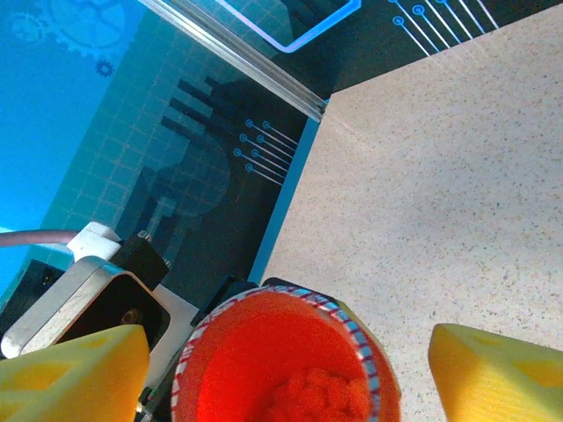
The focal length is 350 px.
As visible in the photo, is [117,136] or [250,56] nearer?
[117,136]

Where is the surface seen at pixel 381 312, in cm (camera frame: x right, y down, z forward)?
(13.0, 12.9, 45.2)

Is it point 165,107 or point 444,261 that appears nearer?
point 444,261

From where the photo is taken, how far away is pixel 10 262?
563mm

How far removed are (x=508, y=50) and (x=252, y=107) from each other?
49.6cm

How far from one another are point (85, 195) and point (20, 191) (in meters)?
0.095

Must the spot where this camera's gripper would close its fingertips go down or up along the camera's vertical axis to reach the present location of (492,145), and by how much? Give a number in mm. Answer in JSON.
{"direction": "up", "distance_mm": 119}

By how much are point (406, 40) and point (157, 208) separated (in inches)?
21.41

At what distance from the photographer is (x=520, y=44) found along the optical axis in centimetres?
43.8

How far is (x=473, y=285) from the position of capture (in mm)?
369

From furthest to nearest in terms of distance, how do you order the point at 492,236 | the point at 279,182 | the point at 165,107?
the point at 279,182
the point at 165,107
the point at 492,236

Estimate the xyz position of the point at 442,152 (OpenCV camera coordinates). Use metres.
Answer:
(0.220, -0.086, 0.474)

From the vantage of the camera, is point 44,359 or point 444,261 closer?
point 44,359

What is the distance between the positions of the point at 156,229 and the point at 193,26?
0.411m

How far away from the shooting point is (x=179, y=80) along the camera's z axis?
0.696 meters

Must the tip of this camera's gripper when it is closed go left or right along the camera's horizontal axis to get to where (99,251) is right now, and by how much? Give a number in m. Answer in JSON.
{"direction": "left", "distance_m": 0.084}

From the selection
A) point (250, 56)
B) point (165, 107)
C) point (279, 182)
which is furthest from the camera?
point (279, 182)

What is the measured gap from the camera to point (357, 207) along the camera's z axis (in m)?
0.569

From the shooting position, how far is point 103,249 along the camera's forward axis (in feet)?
0.511

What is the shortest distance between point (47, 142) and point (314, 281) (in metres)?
0.516

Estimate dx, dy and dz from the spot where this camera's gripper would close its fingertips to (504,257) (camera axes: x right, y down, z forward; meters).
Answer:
(0.229, 0.010, 0.262)

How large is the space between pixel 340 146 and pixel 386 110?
11.2cm

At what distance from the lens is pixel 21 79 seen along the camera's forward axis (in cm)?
56.6

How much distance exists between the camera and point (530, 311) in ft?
1.043

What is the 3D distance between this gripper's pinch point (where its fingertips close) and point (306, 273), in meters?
0.522

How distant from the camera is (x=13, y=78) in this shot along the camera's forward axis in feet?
1.839

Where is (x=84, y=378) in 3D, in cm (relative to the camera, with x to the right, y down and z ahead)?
(-3.8, 3.1, 6.5)
